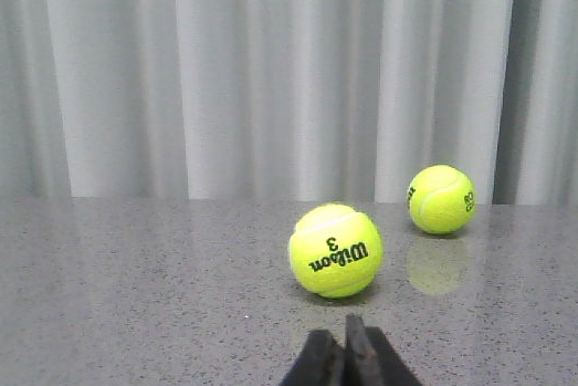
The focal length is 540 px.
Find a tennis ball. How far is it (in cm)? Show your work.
Location: (335, 248)
Edges: (314, 292), (355, 210)
Apparent size = sqrt((355 - 314)^2 + (292 - 210)^2) = 92 px
Actual size ≈ 6.4 cm
Depth = focal length * actual size / apparent size = 540 * 6.4 / 92 = 37.6 cm
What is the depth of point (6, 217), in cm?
58.4
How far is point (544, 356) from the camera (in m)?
0.324
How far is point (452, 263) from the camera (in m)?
0.469
